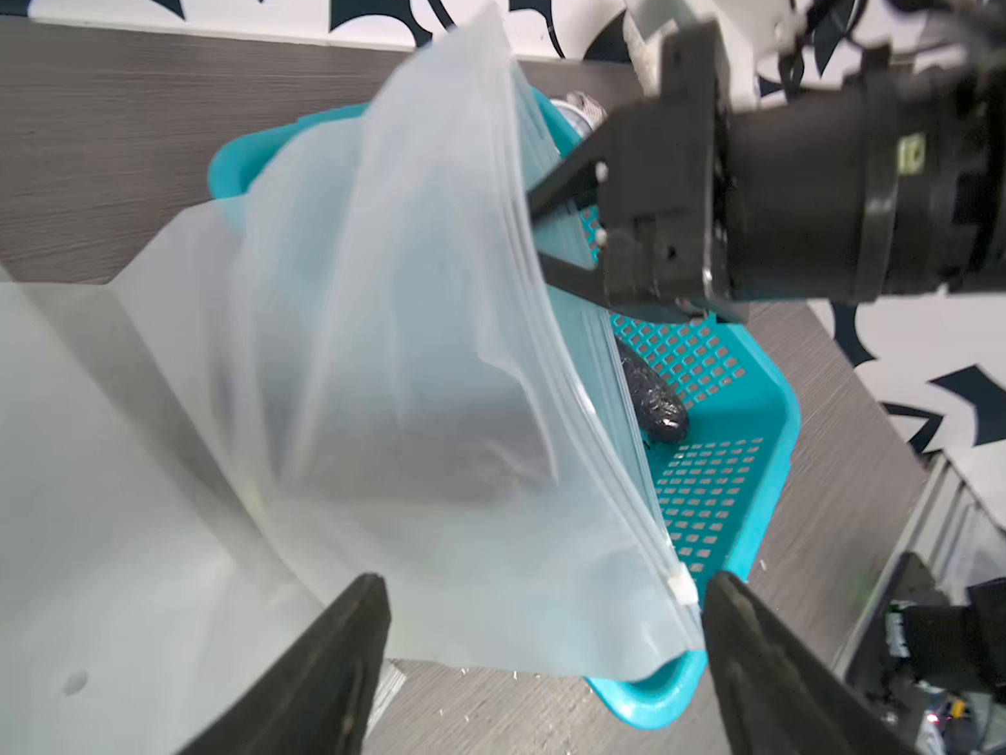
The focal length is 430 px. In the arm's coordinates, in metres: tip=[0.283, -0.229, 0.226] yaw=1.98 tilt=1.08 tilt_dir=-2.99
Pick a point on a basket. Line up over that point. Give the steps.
Basket: pixel (717, 476)
Where the gripper would land: (390, 621)
Offset right in the picture: about 0.212 m
Offset up in the picture: about 0.088 m
Picture right, in the arm's axes = (cos(yaw), sin(yaw)) = (cos(1.98), sin(1.98)) = (-0.398, 0.917)
Picture up, in the arm's axes = (-sin(yaw), cos(yaw)) = (-0.917, -0.398)
Move = offset right * picture right + offset up * picture up = 0.212 * (-0.398, 0.917) + 0.088 * (-0.917, -0.398) = (-0.165, 0.159) m
Goal = tip + move = (0.283, -0.229) + (-0.165, 0.159) = (0.118, -0.070) m
Distance to move = sqrt((-0.165)^2 + 0.159^2) = 0.229 m
Lined up already (within 0.02 m)? 0.229 >= 0.02, so no
